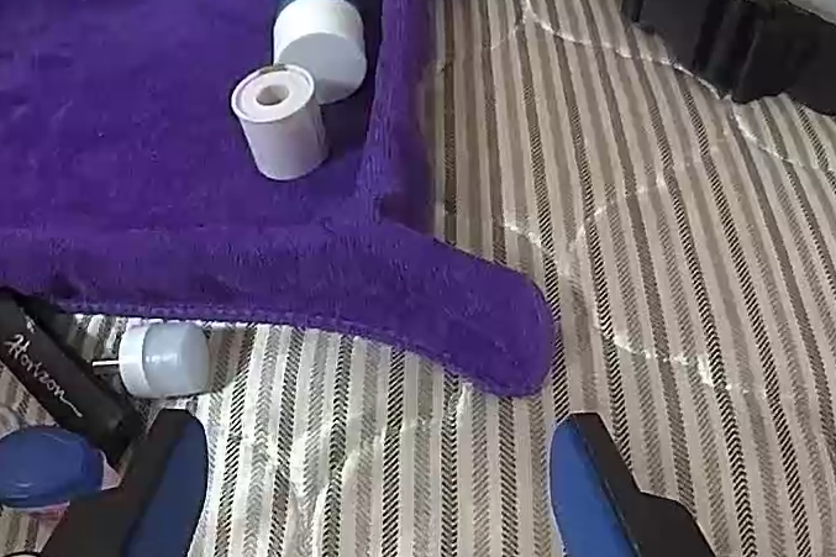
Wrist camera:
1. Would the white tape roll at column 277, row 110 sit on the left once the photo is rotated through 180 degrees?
no
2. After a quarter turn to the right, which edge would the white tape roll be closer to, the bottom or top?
top
